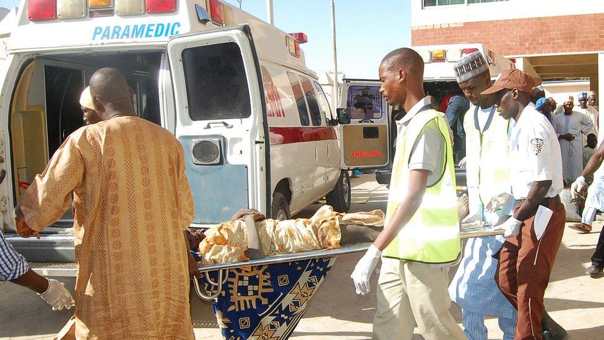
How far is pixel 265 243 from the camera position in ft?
11.8

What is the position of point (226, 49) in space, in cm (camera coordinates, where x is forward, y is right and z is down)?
(471, -61, -98)

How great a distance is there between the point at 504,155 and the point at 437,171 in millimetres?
1073

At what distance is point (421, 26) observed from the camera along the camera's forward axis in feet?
48.3

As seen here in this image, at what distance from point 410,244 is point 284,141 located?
123 inches

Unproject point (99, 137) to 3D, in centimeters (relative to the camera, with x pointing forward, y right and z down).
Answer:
(227, -79, -13)

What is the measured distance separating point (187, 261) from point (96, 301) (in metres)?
0.44

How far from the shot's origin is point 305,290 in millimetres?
3375

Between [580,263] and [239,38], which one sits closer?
[239,38]

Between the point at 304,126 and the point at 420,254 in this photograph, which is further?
the point at 304,126

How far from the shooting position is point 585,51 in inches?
558

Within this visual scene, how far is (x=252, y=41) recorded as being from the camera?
4.42 meters

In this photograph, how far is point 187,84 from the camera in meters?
4.75

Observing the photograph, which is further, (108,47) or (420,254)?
(108,47)

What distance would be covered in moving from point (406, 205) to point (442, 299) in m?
0.51

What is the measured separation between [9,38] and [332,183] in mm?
4515

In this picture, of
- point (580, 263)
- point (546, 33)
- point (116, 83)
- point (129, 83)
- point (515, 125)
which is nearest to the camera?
point (116, 83)

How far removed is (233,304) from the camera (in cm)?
328

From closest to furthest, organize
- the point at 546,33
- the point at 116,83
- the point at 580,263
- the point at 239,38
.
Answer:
the point at 116,83 < the point at 239,38 < the point at 580,263 < the point at 546,33

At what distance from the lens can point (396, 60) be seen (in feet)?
8.75

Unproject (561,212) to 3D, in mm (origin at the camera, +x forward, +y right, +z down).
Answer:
(3359, 1508, 244)

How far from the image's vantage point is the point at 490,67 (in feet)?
26.3

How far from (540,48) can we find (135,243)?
14204 millimetres
